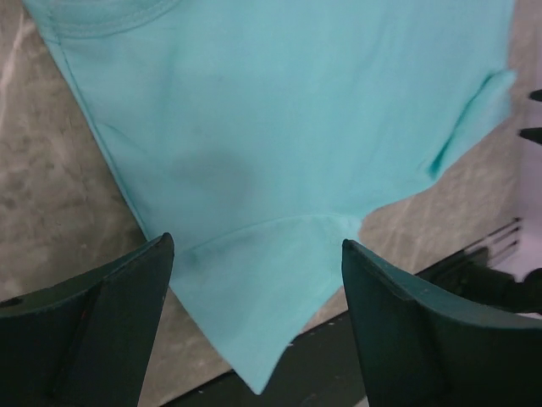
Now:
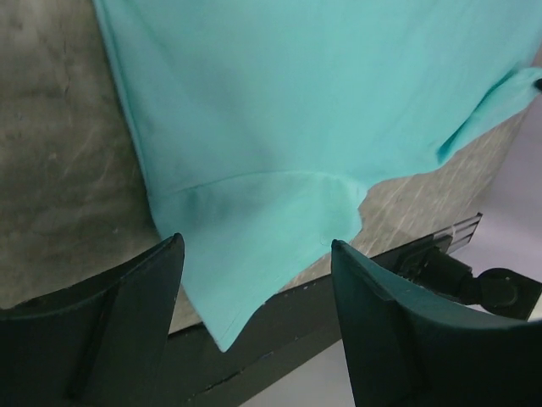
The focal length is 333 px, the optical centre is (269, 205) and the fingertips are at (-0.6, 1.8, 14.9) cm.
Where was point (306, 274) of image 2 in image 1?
[327, 310]
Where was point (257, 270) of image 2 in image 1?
[273, 311]
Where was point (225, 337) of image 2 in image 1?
[257, 379]
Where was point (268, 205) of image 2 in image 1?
[266, 252]
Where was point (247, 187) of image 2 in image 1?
[241, 240]
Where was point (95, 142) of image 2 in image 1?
[112, 230]
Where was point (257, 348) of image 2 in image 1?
[296, 390]
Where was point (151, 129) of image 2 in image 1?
[149, 212]
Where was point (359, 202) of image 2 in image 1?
[356, 233]
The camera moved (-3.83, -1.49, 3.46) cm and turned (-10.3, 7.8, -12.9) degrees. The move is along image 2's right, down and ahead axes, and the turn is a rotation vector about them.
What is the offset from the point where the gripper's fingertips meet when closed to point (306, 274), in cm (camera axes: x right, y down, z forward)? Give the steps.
In image 1: (327, 310)
Lens distortion: small
With the camera's turn undone = (327, 310) rotated by (10.3, -7.8, 12.9) degrees = (263, 251)
Shift in x = 263 − 306 = -43 px
Pixels from centre = 263 − 269 = -6 px
Depth = (focal length × move right − pixels from centre × move ahead) / shift = (333 × (-3.83) − (-6) × 3.46) / (-43) = (-1275.39 − (-20.76)) / (-43) = -1254.63 / (-43) = 29.2 cm
Right of the camera = (x − centre x) × depth / focal length = (306 − 269) × 29.2 / 333 = 3.2 cm
Down from the camera = (y − centre y) × depth / focal length = (274 − 205) × 29.2 / 333 = 6.1 cm
From the fingertips = (right, down, depth) − fingertips = (3.2, 6.1, 29.2) − (-0.6, 1.8, 14.9) = (3.8, 4.3, 14.3) cm
Between the fingers? no
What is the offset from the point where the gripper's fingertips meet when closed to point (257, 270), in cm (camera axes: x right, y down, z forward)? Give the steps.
In image 1: (273, 311)
Lens distortion: small
With the camera's turn undone = (273, 311) rotated by (10.3, -7.8, 12.9) degrees = (212, 243)
Shift in x = 212 − 257 = -45 px
Pixels from centre = 212 − 269 = -57 px
Depth = (focal length × move right − pixels from centre × move ahead) / shift = (333 × (-3.83) − (-57) × 3.46) / (-45) = (-1275.39 − (-197.22)) / (-45) = -1078.17 / (-45) = 24.0 cm
Right of the camera = (x − centre x) × depth / focal length = (257 − 269) × 24.0 / 333 = -0.9 cm
Down from the camera = (y − centre y) × depth / focal length = (270 − 205) × 24.0 / 333 = 4.7 cm
From the fingertips = (right, down, depth) − fingertips = (-0.9, 4.7, 24.0) − (-0.6, 1.8, 14.9) = (-0.3, 2.9, 9.1) cm
Between the fingers? no
